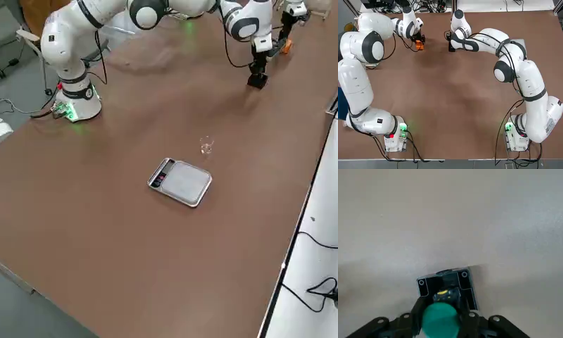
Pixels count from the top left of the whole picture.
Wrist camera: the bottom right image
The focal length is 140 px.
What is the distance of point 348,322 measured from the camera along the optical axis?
243mm

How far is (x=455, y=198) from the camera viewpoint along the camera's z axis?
203 millimetres

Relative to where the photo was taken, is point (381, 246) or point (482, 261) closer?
point (482, 261)

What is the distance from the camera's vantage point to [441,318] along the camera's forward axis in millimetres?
120

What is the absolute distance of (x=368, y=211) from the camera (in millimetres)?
234

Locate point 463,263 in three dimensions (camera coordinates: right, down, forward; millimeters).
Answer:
(19, 14, 201)

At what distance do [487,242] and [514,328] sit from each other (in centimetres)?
12.3

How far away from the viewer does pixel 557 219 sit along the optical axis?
0.579ft

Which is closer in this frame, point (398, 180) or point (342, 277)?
point (398, 180)

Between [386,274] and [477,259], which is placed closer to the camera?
[477,259]

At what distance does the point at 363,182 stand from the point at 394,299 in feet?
0.685

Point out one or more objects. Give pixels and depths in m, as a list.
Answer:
- black block (469, 292): 0.167 m

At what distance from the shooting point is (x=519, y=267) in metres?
0.186

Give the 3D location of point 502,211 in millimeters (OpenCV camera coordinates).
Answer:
(73, -60, 190)

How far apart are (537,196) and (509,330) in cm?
17.5

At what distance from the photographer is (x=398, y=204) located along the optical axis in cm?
22.2

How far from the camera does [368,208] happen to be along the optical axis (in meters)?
0.233

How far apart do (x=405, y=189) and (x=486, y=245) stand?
157 millimetres
